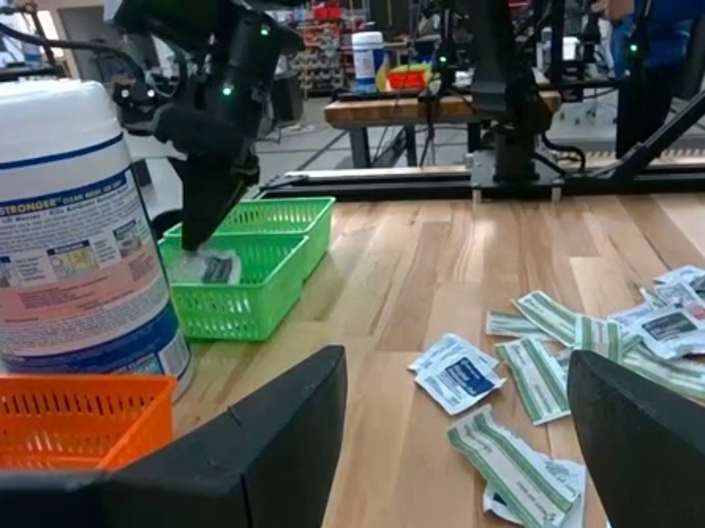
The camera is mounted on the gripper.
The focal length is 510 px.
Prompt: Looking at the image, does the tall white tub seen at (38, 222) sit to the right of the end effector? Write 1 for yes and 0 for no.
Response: 0

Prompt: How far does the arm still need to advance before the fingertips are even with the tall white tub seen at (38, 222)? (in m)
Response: 0.173 m

